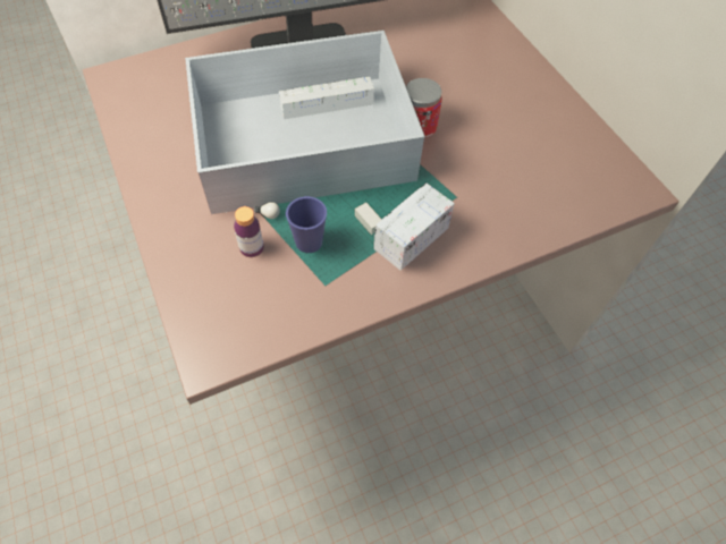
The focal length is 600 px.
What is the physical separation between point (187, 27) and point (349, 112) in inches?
14.78

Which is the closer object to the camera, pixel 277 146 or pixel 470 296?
pixel 277 146

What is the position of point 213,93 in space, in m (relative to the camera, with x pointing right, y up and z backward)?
(-0.313, 0.374, -1.249)

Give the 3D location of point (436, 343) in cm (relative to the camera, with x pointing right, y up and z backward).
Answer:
(20.8, -20.6, -173.4)

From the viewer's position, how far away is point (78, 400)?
1.612 m

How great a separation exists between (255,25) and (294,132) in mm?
365

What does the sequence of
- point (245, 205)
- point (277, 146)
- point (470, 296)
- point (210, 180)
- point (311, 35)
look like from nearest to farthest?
1. point (210, 180)
2. point (245, 205)
3. point (277, 146)
4. point (311, 35)
5. point (470, 296)

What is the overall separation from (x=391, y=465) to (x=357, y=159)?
0.845 metres

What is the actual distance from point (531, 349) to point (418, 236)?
0.858 meters

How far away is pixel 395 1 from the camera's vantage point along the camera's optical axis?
147.2 cm

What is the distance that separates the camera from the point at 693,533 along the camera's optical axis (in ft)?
4.888

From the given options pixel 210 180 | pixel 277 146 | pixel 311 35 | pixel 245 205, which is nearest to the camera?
pixel 210 180

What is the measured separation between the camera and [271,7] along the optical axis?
1.239m

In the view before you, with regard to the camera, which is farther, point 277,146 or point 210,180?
point 277,146

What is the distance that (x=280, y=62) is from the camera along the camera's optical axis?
4.018 ft

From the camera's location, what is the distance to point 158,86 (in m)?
1.298

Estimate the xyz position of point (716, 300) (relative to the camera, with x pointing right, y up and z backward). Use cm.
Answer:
(104.8, -8.6, -183.5)

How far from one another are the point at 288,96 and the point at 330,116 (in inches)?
3.79

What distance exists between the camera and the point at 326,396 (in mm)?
1641

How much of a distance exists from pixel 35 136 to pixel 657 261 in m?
2.144

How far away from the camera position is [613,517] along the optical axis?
4.929ft

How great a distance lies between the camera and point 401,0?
1475mm
